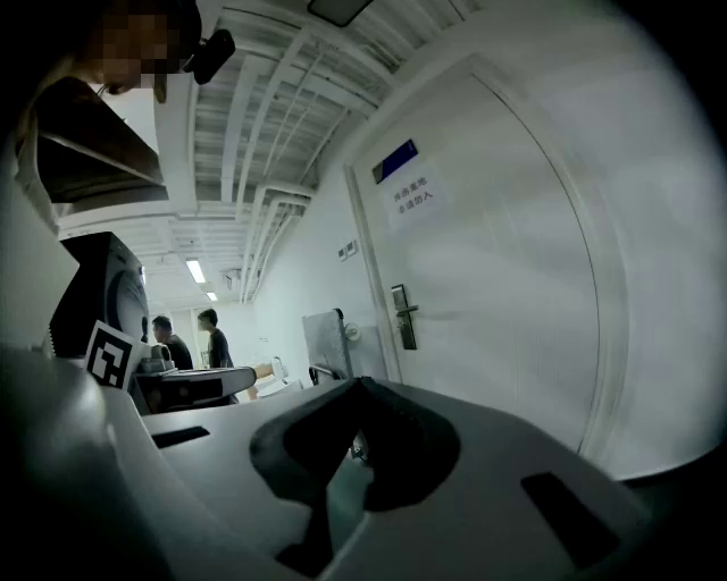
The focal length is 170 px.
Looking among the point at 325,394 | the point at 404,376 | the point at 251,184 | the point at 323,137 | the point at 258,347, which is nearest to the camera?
the point at 325,394

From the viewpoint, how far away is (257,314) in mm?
4454

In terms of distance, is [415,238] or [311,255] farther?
[311,255]

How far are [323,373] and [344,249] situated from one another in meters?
0.899

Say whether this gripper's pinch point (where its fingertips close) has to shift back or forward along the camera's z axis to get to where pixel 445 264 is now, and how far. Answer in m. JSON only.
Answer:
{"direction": "forward", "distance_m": 0.561}

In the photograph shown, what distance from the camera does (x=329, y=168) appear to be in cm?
126.0

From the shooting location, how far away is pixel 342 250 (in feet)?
3.974

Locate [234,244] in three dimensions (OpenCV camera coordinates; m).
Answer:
(-2.033, -0.725, 2.303)

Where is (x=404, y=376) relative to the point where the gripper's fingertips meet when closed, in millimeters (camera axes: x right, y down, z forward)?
(233, 412, 751)

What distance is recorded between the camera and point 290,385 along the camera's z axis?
2083 millimetres

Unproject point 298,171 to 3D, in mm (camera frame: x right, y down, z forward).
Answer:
(-660, -1208, 1486)

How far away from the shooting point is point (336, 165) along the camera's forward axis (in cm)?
118.2

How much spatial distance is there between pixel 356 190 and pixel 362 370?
122.4 cm

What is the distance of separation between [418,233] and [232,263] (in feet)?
11.469

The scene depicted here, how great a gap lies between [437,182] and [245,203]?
5.731ft

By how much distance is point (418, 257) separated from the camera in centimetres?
75.7

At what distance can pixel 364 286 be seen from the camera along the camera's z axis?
1.076 m

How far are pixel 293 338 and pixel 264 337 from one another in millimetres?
2436

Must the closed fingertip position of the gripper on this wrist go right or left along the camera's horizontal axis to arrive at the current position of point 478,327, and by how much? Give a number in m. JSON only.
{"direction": "right", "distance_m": 0.454}

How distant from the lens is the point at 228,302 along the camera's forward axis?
462.1 cm

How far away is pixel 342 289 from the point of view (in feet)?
4.128

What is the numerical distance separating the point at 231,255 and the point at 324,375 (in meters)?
2.796

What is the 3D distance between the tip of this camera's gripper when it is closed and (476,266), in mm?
657

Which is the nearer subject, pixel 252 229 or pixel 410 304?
pixel 410 304

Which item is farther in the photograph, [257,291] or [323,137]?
[257,291]

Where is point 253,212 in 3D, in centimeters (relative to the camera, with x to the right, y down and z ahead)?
(-108.3, -77.0, 145.3)

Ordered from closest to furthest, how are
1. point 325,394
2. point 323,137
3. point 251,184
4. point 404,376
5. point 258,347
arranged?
point 325,394, point 404,376, point 323,137, point 251,184, point 258,347
